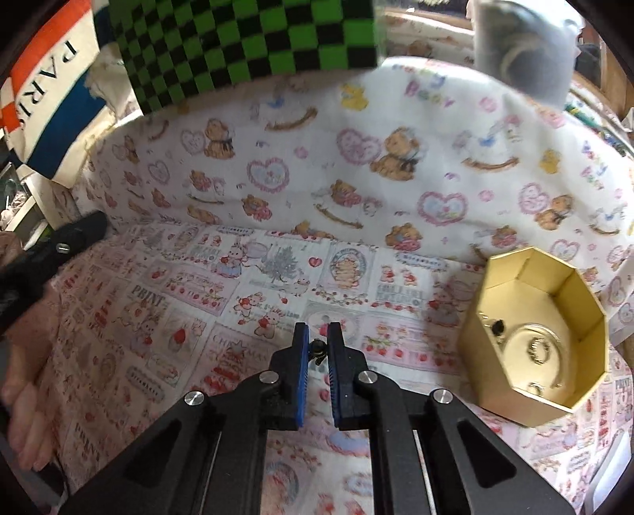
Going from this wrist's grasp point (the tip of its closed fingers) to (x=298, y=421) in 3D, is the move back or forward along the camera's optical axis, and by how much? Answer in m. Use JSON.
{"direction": "back", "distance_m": 0.065}

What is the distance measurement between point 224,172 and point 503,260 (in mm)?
230

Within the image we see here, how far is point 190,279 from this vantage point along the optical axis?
0.193 m

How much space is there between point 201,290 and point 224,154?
0.370 ft

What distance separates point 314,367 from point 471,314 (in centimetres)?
10.4

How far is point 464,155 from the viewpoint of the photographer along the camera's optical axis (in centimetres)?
11.7

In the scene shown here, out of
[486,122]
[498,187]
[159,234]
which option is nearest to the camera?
[486,122]

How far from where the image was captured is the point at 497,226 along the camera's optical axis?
0.144 m

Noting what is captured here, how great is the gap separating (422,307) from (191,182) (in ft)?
0.748

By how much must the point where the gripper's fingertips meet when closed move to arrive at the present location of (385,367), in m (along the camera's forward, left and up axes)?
(0.007, -0.040, -0.025)

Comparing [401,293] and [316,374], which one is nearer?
[316,374]

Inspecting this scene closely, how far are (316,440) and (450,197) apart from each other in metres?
0.174

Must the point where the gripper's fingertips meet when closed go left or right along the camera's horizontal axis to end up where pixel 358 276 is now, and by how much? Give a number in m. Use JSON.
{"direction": "right", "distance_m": 0.030}

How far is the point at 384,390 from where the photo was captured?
6.9 cm

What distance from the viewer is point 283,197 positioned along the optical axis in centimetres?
19.0

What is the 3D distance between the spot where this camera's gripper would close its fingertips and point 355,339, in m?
0.034

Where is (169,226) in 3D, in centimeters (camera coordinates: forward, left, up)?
(25.6, 18.1, 5.0)

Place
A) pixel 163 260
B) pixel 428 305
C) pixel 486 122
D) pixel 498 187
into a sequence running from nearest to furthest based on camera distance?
pixel 486 122
pixel 498 187
pixel 428 305
pixel 163 260

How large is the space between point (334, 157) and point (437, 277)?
119 millimetres

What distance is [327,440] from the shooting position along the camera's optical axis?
112 millimetres

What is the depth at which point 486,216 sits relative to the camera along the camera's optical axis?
0.143 meters

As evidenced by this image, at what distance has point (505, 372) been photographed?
0.086 metres

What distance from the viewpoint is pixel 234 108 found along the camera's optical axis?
134mm

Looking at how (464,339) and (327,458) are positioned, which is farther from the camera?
(464,339)

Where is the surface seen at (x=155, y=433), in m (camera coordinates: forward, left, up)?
(0.045, 0.045, -0.046)

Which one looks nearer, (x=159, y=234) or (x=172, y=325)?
(x=172, y=325)

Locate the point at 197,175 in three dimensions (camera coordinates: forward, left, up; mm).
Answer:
(192, 109, 84)
